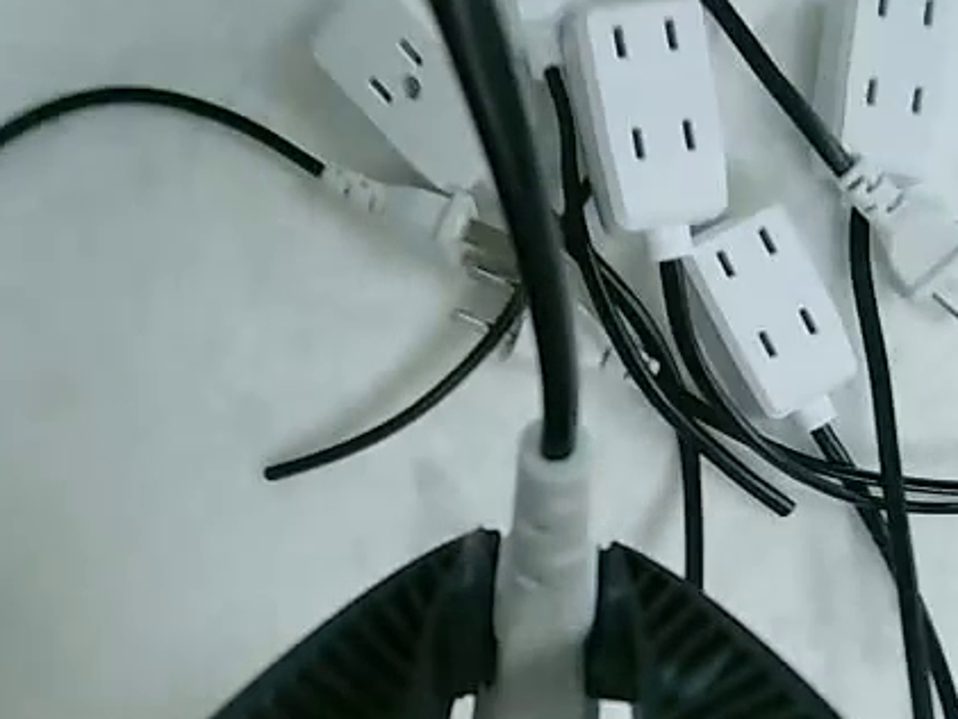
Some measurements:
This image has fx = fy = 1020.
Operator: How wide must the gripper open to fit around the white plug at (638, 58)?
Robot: About 0.033 metres
